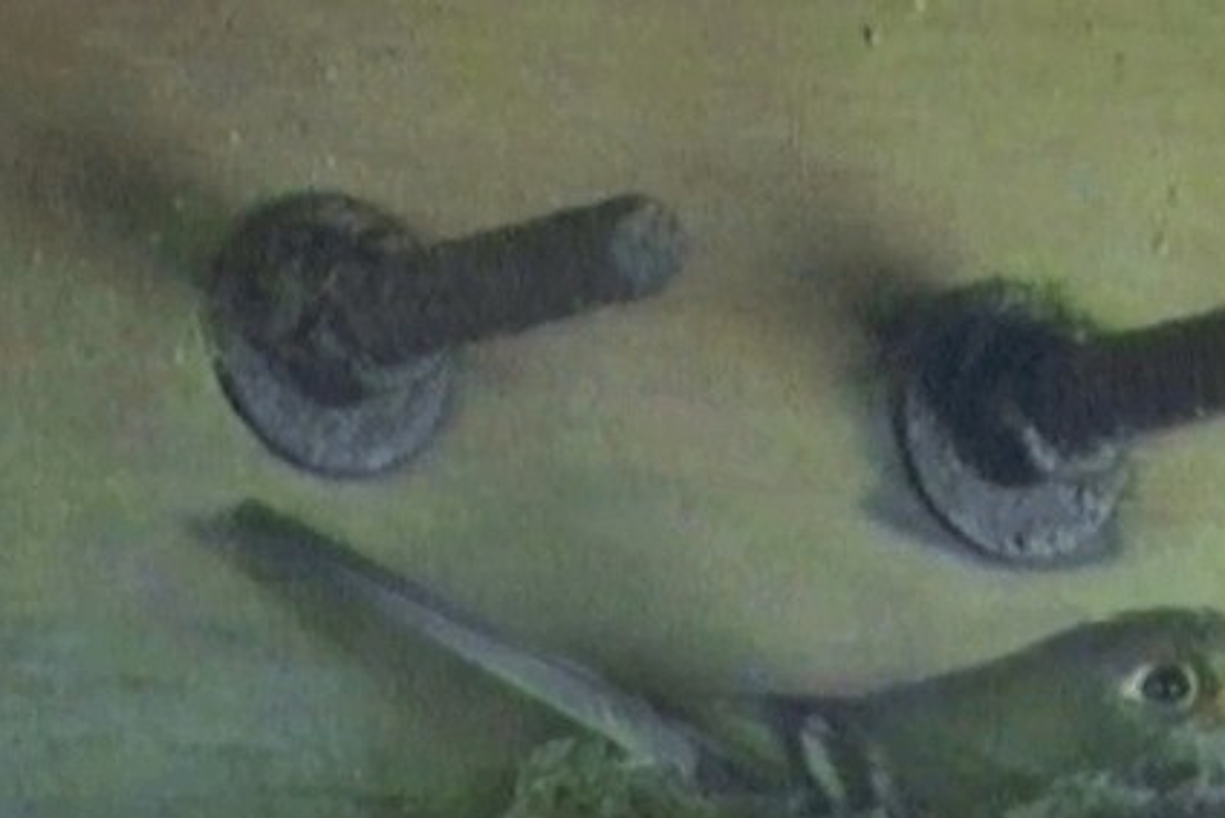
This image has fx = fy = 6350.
For my lab report, what is the width of the metal bolt @ (x=400, y=310), in inches?
=> 1.0 inches
I'm wondering how far the metal bolt @ (x=400, y=310) is from the small bird @ (x=897, y=726).
[a] 6.1 inches
[b] 3.0 inches
=> [b]
Depth estimate for the small bird @ (x=897, y=726), please.
[a] 16.1 inches
[b] 49.7 inches
[c] 87.3 inches
[d] 28.3 inches
=> [d]
